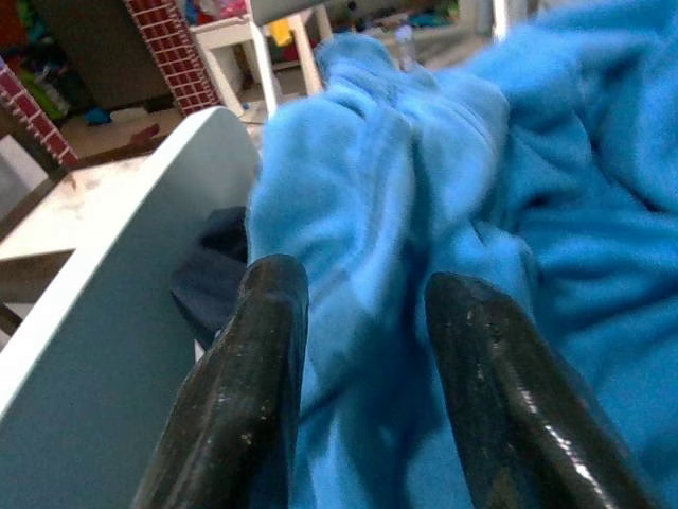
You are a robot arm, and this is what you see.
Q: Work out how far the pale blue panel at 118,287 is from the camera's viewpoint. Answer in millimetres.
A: About 253 millimetres
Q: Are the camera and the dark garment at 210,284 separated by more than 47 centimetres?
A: No
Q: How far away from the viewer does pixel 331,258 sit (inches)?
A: About 5.3 inches
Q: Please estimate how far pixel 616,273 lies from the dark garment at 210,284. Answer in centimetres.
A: About 18.9 centimetres
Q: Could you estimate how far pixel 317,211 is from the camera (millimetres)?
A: About 143 millimetres
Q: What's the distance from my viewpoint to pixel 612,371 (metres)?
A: About 0.125 metres
